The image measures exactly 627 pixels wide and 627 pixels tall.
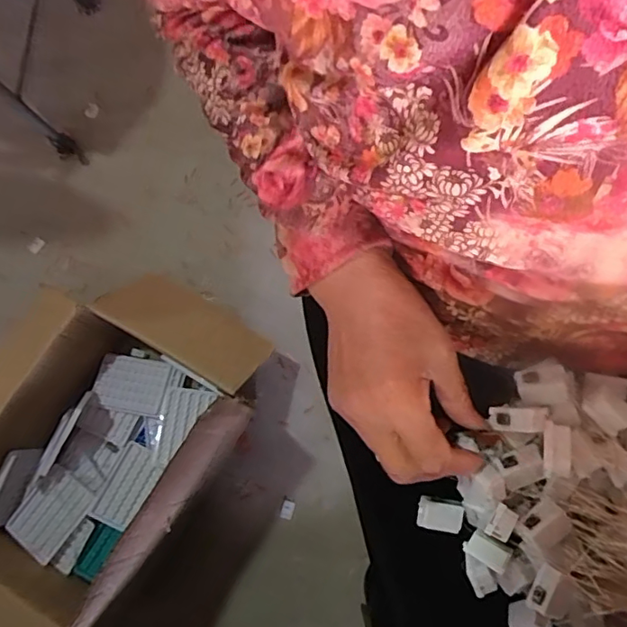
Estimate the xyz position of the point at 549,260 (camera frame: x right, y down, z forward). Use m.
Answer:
(0.104, -0.023, 0.238)

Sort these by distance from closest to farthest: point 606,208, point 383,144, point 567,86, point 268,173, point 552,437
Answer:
point 567,86, point 606,208, point 383,144, point 552,437, point 268,173

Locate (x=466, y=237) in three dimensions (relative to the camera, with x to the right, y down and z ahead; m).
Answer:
(0.067, -0.033, 0.240)

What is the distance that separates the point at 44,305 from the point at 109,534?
0.389 metres

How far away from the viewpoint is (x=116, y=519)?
2.878ft

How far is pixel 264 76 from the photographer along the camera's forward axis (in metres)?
0.321

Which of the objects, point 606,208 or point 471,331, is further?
point 471,331

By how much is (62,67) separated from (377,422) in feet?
3.502

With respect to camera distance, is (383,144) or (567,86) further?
(383,144)

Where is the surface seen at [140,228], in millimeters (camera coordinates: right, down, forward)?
(-318, -156, 1048)

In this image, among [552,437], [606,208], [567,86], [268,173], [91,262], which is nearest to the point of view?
[567,86]

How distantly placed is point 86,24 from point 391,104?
3.858 ft

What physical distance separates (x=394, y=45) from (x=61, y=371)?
838 mm

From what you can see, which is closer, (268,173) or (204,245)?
(268,173)

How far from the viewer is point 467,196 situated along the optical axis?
0.706 ft

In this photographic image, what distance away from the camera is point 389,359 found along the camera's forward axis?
284mm

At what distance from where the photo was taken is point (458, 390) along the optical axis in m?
0.304

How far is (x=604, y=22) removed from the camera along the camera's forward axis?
14.9 centimetres

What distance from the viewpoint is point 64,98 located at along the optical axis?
1063 millimetres

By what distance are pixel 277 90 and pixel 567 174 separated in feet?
0.606

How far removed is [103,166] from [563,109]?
3.510ft

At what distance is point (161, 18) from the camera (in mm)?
338

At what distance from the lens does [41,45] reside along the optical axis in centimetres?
104.2
